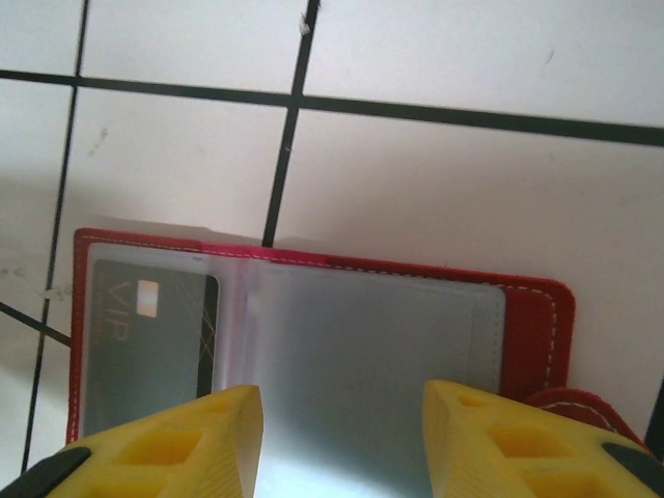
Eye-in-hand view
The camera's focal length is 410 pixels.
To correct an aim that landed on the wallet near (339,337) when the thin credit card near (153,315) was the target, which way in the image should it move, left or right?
left
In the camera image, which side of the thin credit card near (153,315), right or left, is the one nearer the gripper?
right
